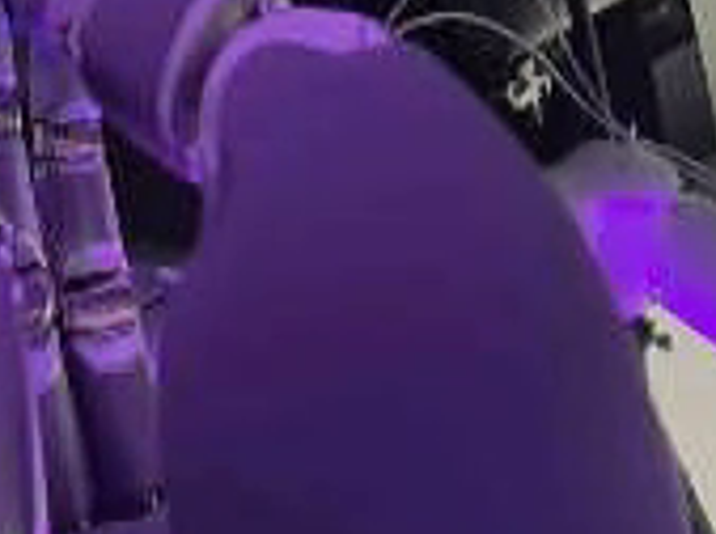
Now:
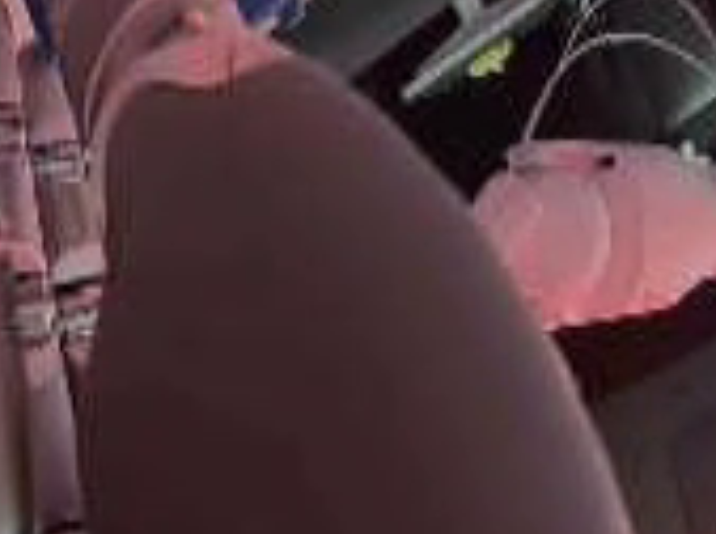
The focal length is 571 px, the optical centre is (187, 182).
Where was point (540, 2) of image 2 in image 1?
out of view
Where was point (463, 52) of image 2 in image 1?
out of view
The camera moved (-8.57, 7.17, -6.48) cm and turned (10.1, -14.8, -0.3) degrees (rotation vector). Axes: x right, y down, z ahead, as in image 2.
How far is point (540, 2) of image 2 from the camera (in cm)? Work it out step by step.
Match in image 1: out of view, so can't triangulate
Estimated depth ≈ 140.9 cm
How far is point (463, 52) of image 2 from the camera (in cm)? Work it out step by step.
Match in image 1: out of view, so can't triangulate
Estimated depth ≈ 160.5 cm
